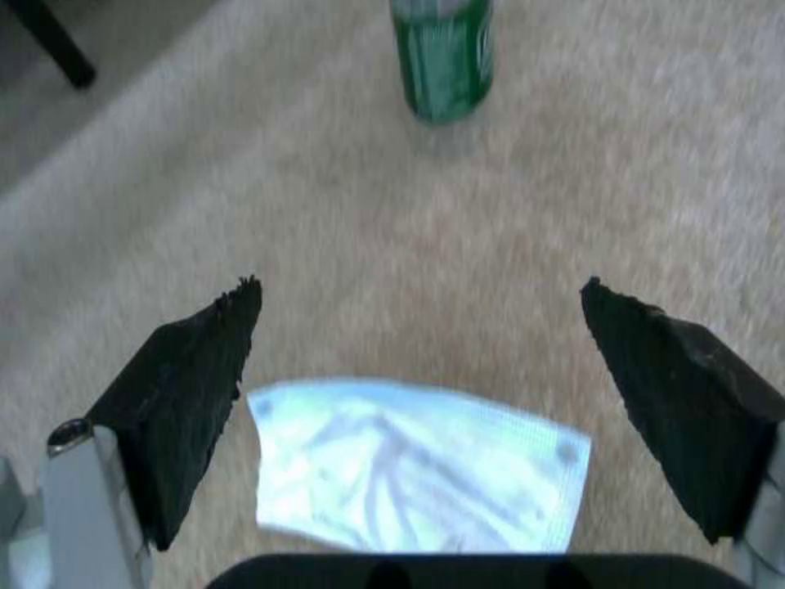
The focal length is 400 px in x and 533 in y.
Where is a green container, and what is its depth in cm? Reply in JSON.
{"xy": [443, 57], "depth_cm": 23.4}
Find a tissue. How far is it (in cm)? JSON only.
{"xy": [417, 466], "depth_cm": 19.7}
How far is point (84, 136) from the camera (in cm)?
37.7
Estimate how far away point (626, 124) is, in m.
0.26
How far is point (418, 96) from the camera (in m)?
0.26
